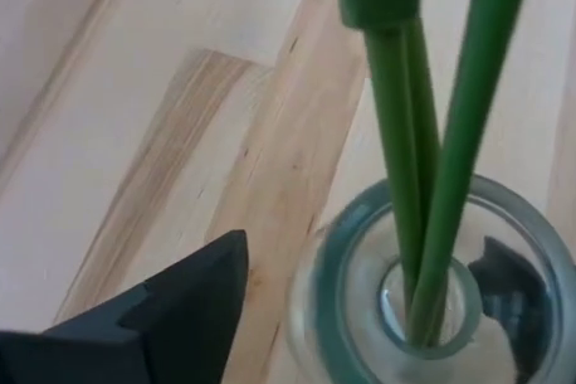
Q: Please say distance from gripper finger tip until the vase seen at column 352, row 285. [millimetres] Answer in a sentence.
A: The gap between the jaw tips and the vase seen at column 352, row 285 is about 35 mm.
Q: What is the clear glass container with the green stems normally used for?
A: It is normally used for holding and displaying flowers or plant stems.
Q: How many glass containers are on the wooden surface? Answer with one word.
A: One
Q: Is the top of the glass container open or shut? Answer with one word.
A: Open
